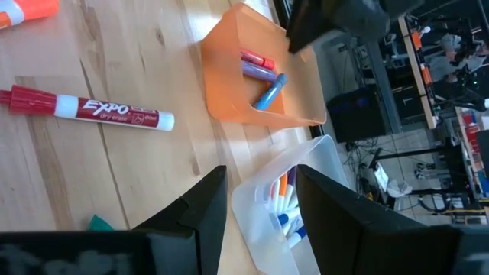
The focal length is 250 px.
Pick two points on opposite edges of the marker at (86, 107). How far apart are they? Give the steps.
Actual size ≈ 1.6 cm
Opposite edges: (85, 120), (88, 98)
Size in the image = √((88 - 85)² + (120 - 98)²) = 22 px
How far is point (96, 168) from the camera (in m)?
0.196
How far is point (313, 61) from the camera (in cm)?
39.4
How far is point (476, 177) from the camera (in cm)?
248.1
